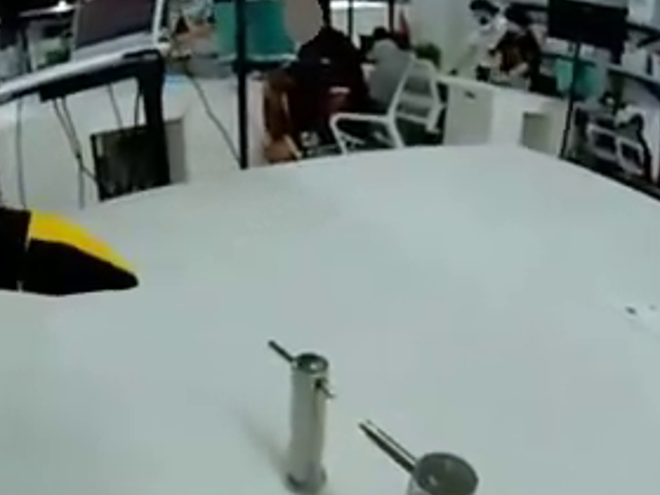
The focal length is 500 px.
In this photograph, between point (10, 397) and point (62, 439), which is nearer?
point (62, 439)

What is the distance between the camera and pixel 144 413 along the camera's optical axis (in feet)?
0.75

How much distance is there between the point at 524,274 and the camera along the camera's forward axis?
415 millimetres

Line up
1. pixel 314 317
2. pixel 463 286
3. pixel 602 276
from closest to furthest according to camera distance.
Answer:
pixel 314 317 → pixel 463 286 → pixel 602 276

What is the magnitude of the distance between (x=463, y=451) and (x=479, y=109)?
3514mm

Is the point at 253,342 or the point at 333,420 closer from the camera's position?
the point at 333,420

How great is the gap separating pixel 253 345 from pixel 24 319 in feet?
0.56

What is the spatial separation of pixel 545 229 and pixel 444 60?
506.4 centimetres

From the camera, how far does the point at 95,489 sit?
179 millimetres

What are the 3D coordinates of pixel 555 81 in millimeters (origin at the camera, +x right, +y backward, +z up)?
(1926, -3857, 1530)

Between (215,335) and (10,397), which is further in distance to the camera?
(215,335)

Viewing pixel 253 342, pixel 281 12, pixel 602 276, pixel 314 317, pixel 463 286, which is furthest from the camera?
pixel 281 12

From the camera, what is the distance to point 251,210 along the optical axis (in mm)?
511

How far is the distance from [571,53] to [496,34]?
3.426 feet

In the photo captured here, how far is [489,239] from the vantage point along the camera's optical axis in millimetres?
485

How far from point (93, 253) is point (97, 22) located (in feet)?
2.45

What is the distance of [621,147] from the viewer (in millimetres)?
3969

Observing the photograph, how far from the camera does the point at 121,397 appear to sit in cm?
23.8

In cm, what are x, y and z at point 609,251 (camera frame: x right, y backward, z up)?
(31.7, -51.1, 1.6)

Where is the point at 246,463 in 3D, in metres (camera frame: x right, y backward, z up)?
(-0.036, -0.203, -0.094)

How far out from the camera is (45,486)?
0.578 ft

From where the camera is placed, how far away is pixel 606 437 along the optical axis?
0.768 feet

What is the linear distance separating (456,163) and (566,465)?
0.63 m
